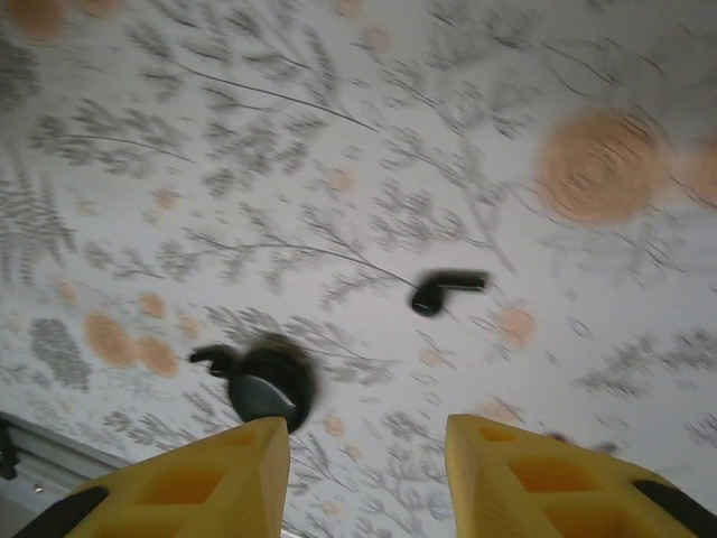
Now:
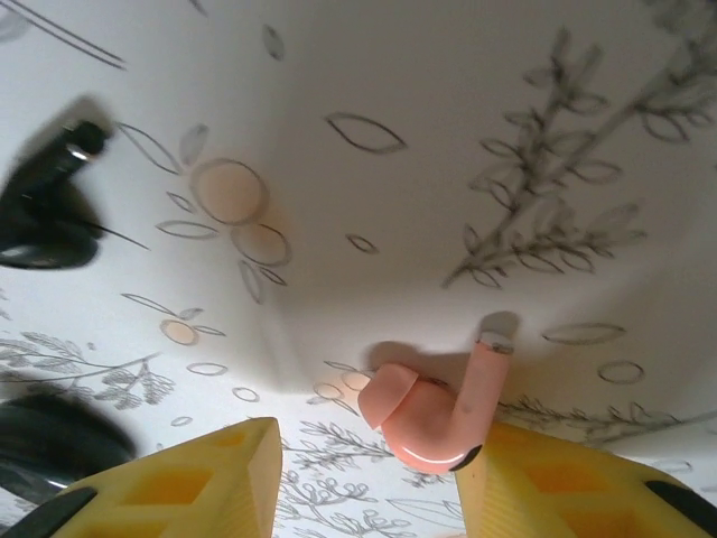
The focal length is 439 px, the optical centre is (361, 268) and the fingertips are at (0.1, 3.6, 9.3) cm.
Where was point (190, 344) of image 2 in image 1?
[428, 365]
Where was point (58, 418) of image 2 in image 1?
[288, 364]
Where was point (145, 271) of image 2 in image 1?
[445, 327]
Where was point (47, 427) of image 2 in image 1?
[285, 367]
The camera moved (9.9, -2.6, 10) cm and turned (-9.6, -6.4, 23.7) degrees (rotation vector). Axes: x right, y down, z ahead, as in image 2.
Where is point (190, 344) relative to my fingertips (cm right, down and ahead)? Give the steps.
Same point in image 1: (428, 365)
Lens distortion: small
Without the rotation = (428, 365) rotated by (9.6, 6.4, -23.7) degrees = (495, 248)
Shift in x = 495 - 190 = 305 px
Pixels from centre = 495 - 361 = 134 px
Depth = (focal length * move right - pixels from centre * move ahead) / shift = (439 * 9.9 - 134 * 10) / 305 = (4346.1 - 1340) / 305 = 3006.1 / 305 = 9.9 cm
Right of the camera = (x - centre x) * depth / focal length = (190 - 361) * 9.9 / 439 = -3.9 cm
Down from the camera = (y - centre y) * depth / focal length = (344 - 268) * 9.9 / 439 = 1.7 cm
Offset = (right, down, depth) - fingertips = (-3.9, 1.7, 9.9) - (0.1, 3.6, 9.3) = (-4.0, -1.9, 0.6) cm
Is that point where the fingertips would close? maybe
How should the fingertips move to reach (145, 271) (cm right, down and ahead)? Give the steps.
Same point in image 1: (445, 327)
Lens distortion: small
Without the rotation = (445, 327) rotated by (9.6, 6.4, -23.7) degrees = (498, 206)
Shift in x = 498 - 145 = 353 px
Pixels from centre = 498 - 361 = 137 px
Depth = (focal length * move right - pixels from centre * move ahead) / shift = (439 * 9.9 - 137 * 10) / 353 = (4346.1 - 1370) / 353 = 2976.1 / 353 = 8.4 cm
Right of the camera = (x - centre x) * depth / focal length = (145 - 361) * 8.4 / 439 = -4.1 cm
Down from the camera = (y - centre y) * depth / focal length = (271 - 268) * 8.4 / 439 = 0.1 cm
Offset = (right, down, depth) - fingertips = (-4.1, 0.1, 8.4) - (0.1, 3.6, 9.3) = (-4.2, -3.5, -0.9) cm
Is that point where the fingertips would close? no
